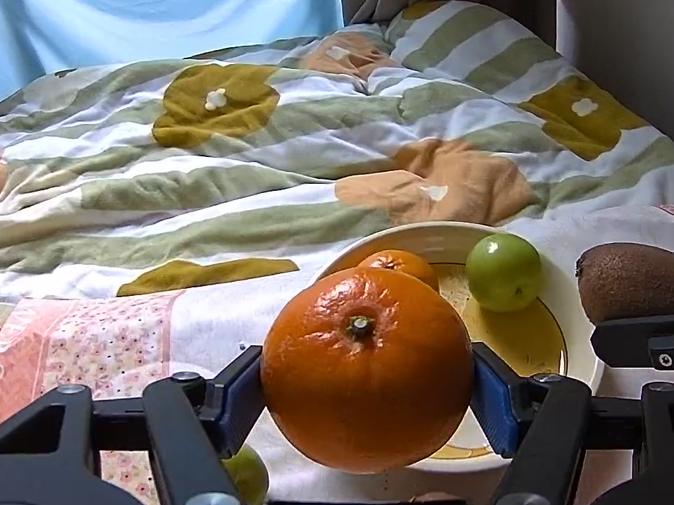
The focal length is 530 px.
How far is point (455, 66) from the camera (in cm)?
109.9
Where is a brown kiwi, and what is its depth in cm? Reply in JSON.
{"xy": [624, 280], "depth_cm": 17.9}
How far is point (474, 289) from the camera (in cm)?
35.5
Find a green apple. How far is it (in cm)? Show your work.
Pixel: (503, 264)
Edges: (503, 233), (503, 312)
Size in pixels = 312 - 233 = 79 px
Real size: about 5.4 cm
Depth = focal length * real size / size in pixels = 530 * 5.4 / 79 = 36.2 cm
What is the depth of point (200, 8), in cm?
136.9
